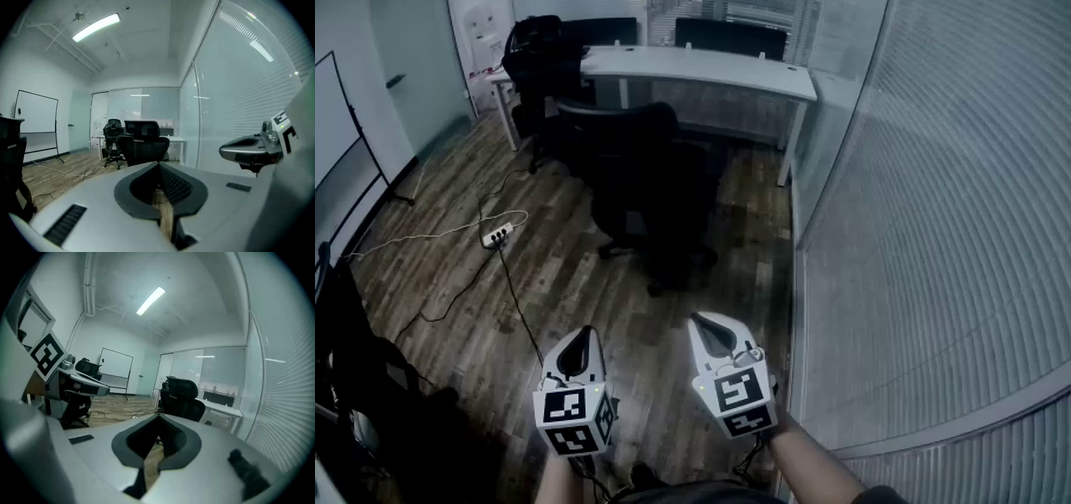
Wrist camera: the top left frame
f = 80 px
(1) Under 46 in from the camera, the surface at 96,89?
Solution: No
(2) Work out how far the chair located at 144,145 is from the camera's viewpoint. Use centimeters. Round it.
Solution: Measured from the camera, the chair located at 144,145 is 68 cm away.
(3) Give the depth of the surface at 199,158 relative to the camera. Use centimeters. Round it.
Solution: From the lens, the surface at 199,158 is about 114 cm away.
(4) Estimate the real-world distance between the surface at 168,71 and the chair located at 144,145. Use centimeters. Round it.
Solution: Measured point to point, the surface at 168,71 and the chair located at 144,145 are 282 cm apart.
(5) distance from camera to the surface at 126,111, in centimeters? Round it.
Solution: The z-distance from the camera to the surface at 126,111 is 249 cm.
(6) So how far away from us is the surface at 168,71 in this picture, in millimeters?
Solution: In this image, the depth of the surface at 168,71 is roughly 2403 mm.
